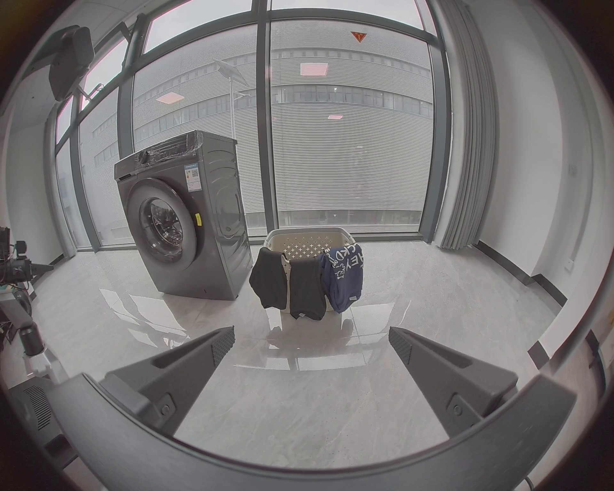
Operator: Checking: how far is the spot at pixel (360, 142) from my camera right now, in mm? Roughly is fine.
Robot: It's about 1173 mm away.
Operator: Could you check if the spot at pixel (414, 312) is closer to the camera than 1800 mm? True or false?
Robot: True
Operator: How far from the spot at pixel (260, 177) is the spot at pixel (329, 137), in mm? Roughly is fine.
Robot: It comes to 634 mm.
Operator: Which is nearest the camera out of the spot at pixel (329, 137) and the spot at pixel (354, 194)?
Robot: That's the spot at pixel (329, 137).
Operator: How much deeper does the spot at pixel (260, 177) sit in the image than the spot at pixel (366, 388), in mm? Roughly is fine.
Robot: Around 812 mm deeper.
